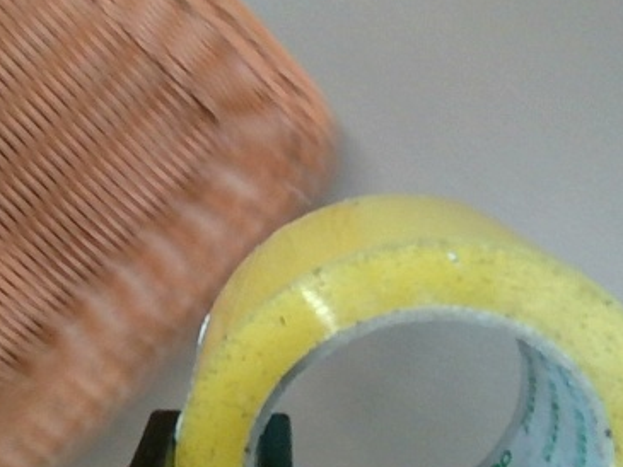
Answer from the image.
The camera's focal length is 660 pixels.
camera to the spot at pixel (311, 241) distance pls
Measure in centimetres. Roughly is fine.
About 15 cm from the camera.
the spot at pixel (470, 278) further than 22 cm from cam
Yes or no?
No
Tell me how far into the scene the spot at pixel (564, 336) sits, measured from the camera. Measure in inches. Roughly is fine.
Maybe 5 in.
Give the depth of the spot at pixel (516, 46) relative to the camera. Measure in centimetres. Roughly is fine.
Estimated at 32 cm.
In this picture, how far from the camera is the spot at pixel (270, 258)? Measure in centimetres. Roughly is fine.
Somewhere near 15 cm.
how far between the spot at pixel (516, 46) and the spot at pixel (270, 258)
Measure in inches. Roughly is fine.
That's roughly 9 in.
